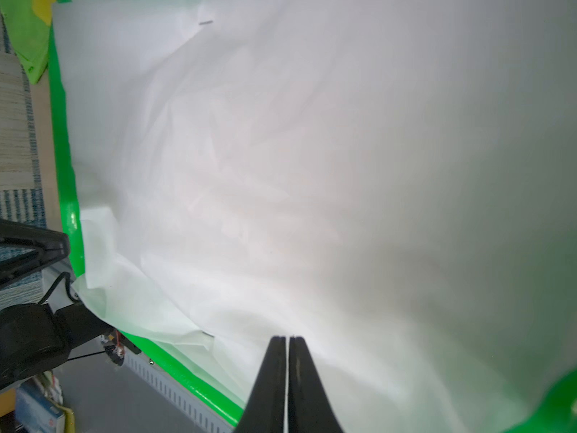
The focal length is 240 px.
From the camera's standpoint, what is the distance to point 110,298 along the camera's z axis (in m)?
0.198

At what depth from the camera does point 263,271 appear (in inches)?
5.75

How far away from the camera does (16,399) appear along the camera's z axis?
0.644 m

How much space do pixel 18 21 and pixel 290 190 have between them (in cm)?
59.5

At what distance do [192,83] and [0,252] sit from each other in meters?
0.164

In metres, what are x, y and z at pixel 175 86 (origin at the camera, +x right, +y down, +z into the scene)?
(-0.069, -0.074, 0.146)

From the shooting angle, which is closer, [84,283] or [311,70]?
[311,70]

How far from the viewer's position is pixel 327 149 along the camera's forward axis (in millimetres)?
125

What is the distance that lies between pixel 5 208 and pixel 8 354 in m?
0.386

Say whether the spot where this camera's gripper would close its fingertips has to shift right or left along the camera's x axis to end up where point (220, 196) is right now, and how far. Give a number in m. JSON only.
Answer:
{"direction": "left", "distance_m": 0.042}

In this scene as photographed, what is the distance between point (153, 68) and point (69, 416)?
0.840 metres

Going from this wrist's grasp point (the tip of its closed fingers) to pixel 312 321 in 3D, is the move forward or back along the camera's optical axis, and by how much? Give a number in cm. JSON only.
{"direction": "forward", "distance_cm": 4.3}

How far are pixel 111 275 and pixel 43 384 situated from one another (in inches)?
30.15

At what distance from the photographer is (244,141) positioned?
0.459ft

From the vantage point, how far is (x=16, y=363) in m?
0.299

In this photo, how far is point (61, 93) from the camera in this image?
0.199 metres

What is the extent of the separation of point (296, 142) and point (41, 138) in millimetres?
619

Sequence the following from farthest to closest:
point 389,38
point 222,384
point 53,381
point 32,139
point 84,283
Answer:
point 53,381 > point 32,139 > point 84,283 > point 222,384 > point 389,38

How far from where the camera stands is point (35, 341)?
0.319 m

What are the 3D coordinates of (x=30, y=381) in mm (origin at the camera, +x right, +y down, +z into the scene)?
(-689, 411, 641)

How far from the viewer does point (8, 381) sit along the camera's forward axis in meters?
0.292

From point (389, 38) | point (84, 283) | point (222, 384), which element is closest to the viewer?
point (389, 38)

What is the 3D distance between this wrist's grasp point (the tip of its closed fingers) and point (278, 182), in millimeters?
79

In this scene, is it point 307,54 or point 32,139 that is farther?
point 32,139

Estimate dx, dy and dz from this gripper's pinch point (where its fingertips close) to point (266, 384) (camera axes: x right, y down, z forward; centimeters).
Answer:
(-0.6, -0.5, -2.5)

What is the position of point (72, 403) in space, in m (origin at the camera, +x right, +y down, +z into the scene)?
(-0.533, 0.428, 0.593)
